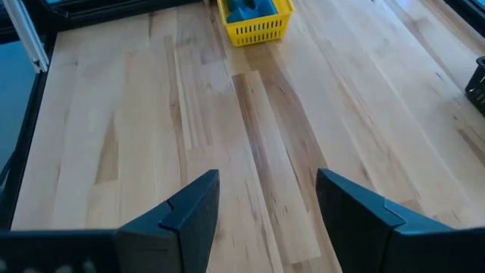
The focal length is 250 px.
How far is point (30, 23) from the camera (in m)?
0.430
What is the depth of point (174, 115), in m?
0.368
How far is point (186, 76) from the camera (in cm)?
40.5
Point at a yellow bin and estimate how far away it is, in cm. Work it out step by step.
Pixel: (260, 29)
Endpoints: (223, 23), (287, 23)
Size in pixels = 287 - 223 = 64 px
True size ≈ 10.5 cm
Depth = focal length · true size / size in pixels = 250 · 10.5 / 64 = 41.0 cm
